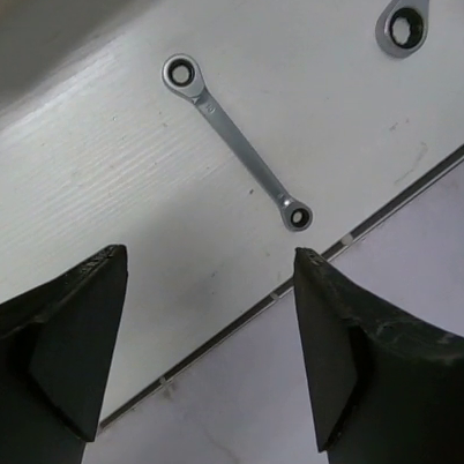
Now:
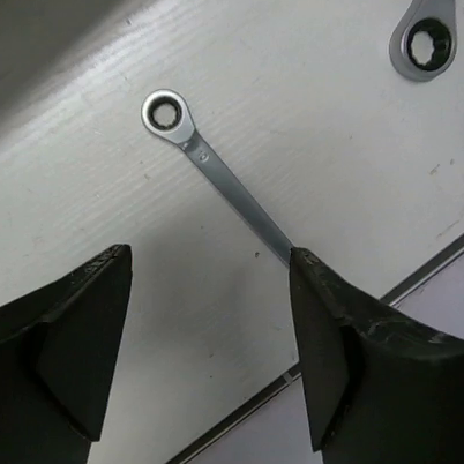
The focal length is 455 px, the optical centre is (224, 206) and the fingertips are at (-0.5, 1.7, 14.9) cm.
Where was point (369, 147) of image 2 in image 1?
[349, 106]
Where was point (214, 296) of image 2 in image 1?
[216, 225]
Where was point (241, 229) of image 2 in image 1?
[240, 169]
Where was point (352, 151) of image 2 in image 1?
[333, 110]
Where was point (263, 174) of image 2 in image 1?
[258, 124]
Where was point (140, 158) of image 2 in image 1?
[159, 109]
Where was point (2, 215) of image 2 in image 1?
[48, 152]
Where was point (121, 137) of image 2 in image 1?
[145, 91]
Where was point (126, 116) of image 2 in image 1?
[150, 73]
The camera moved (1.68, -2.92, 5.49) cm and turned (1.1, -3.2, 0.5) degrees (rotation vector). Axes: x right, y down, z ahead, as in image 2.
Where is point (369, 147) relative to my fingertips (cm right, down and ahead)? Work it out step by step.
Match in image 1: (349, 106)
Lens distortion: small
With the camera's turn undone = (349, 106) rotated by (-1.1, 3.2, -0.5) degrees = (375, 112)
Disparity in y = 112 - 147 = -35 px
Pixels from centre = 112 - 206 = -94 px
Depth = (focal length * move down - pixels from centre * move ahead) / disparity = (455 * (-2.92) - (-94) * 5.49) / (-35) = (-1328.6 - (-516.06)) / (-35) = -812.54 / (-35) = 23.2 cm
Right of the camera = (x - centre x) * depth / focal length = (369 - 224) * 23.2 / 455 = 7.4 cm
Down from the camera = (y - centre y) * depth / focal length = (147 - 206) * 23.2 / 455 = -3.0 cm
From the fingertips = (right, down, depth) - fingertips = (7.4, -3.0, 23.2) - (-0.5, 1.7, 14.9) = (7.9, -4.7, 8.3) cm
If I closed now, would that point be between the fingertips? no
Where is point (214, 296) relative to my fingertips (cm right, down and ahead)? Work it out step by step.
Match in image 1: (216, 225)
Lens distortion: small
With the camera's turn undone = (216, 225) rotated by (-1.1, 3.2, -0.5) degrees = (242, 234)
Disparity in y = 234 - 296 = -62 px
Pixels from centre = 234 - 206 = 28 px
Depth = (focal length * move down - pixels from centre * move ahead) / disparity = (455 * (-2.92) - 28 * 5.49) / (-62) = (-1328.6 - 153.72) / (-62) = -1482.32 / (-62) = 23.9 cm
Right of the camera = (x - centre x) * depth / focal length = (214 - 224) * 23.9 / 455 = -0.5 cm
Down from the camera = (y - centre y) * depth / focal length = (296 - 206) * 23.9 / 455 = 4.7 cm
From the fingertips = (right, down, depth) - fingertips = (-0.5, 4.7, 23.9) - (-0.5, 1.7, 14.9) = (0.0, 3.0, 9.0) cm
If I closed now, would that point be between the fingertips? no
